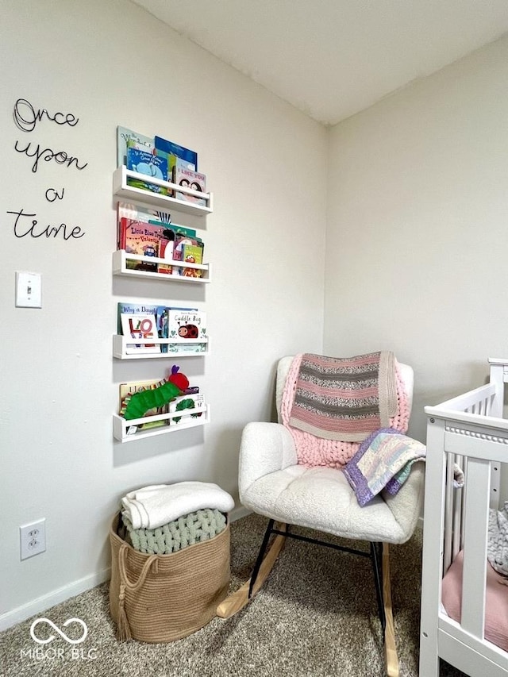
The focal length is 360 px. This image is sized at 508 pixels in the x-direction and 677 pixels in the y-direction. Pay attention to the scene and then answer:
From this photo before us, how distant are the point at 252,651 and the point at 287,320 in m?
1.44

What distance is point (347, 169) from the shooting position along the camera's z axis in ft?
6.95

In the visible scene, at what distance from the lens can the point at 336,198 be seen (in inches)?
85.8

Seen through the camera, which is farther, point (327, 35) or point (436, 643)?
point (327, 35)

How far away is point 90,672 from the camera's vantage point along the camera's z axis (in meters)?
1.04

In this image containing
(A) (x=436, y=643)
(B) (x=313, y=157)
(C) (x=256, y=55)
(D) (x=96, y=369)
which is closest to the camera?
(A) (x=436, y=643)

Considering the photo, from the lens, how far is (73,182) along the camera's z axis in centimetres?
129

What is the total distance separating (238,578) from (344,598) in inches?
16.1

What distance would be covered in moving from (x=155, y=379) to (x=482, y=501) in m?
1.20

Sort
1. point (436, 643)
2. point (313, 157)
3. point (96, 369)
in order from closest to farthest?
point (436, 643) → point (96, 369) → point (313, 157)

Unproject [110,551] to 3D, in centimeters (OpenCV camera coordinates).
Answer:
(-58, 86, 145)

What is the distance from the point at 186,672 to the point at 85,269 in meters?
1.34

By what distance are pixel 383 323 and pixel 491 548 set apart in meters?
1.15

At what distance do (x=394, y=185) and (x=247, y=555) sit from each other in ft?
6.41

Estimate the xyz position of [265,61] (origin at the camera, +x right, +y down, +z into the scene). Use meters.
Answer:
(0.05, -1.31, 1.69)

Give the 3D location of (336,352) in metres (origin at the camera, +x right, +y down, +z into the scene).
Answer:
(0.50, 0.09, 2.20)

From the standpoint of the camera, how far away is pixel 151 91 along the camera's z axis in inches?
57.7

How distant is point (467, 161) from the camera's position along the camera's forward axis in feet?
5.36

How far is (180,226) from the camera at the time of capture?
60.8 inches

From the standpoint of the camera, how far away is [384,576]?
1371 mm

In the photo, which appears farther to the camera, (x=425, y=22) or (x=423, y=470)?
(x=425, y=22)

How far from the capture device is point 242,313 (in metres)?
1.83

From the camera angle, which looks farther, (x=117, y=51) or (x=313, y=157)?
(x=313, y=157)
